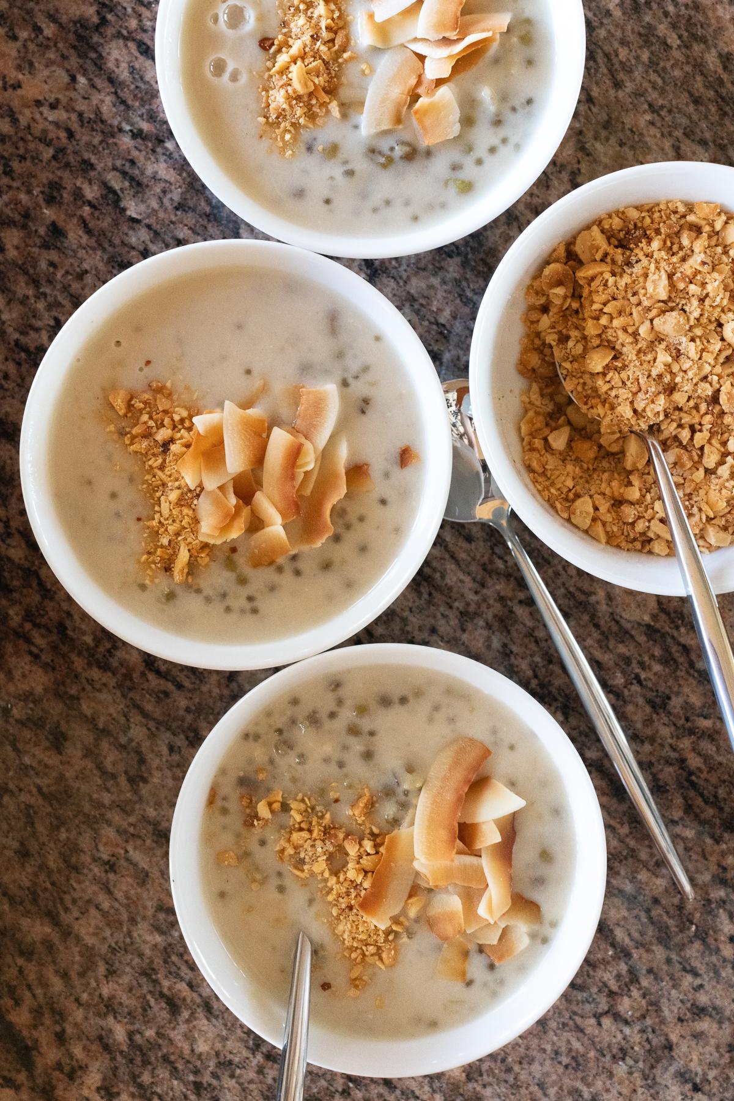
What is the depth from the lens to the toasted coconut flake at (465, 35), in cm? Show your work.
Edge pixels: (415, 52), (511, 15)
Real size across the view ≈ 3.5 cm
Apparent size = √((511 − 415)² + (52 − 15)²) = 103 px
Focal length ≈ 1150 px
Depth = focal length × real size ÷ apparent size = 1150 × 3.5 ÷ 103 = 39.1 cm
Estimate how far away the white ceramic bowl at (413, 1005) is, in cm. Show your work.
Edge pixels: (170, 861), (605, 861)
Real size across the view ≈ 15.5 cm
Apparent size = 605 − 170 = 435 px
Depth = focal length × real size ÷ apparent size = 1150 × 15.5 ÷ 435 = 41.0 cm
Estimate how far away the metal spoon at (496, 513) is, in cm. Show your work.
Edge pixels: (453, 381), (685, 895)
Real size across the view ≈ 21.2 cm
Apparent size = √((685 − 453)² + (895 − 381)²) = 564 px
Depth = focal length × real size ÷ apparent size = 1150 × 21.2 ÷ 564 = 43.2 cm
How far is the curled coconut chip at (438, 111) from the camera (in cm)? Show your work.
Edge pixels: (434, 91), (454, 137)
Real size across the view ≈ 1.7 cm
Apparent size = √((454 − 434)² + (137 − 91)²) = 50 px
Depth = focal length × real size ÷ apparent size = 1150 × 1.7 ÷ 50 = 39.1 cm
